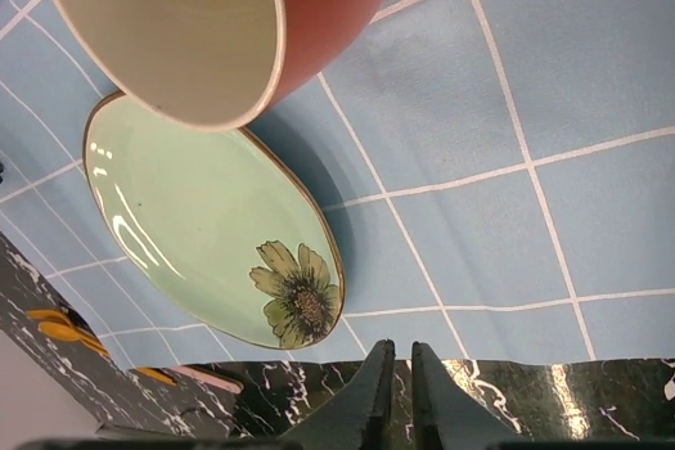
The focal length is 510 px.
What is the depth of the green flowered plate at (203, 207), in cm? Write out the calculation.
Actual size ≈ 19.4 cm
Edges: (98, 104), (327, 333)
Apparent size = sqrt((327 - 98)^2 + (333 - 104)^2) = 324 px
Distance from the camera = focal length * actual size / apparent size = 510 * 19.4 / 324 = 30.5 cm
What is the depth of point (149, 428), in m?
0.72
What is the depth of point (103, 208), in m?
0.36
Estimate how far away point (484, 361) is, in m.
0.34
